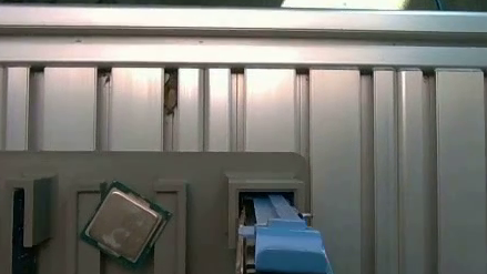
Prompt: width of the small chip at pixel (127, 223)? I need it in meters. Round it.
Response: around 0.04 meters

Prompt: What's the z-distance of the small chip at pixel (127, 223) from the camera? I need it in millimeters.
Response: around 240 millimeters

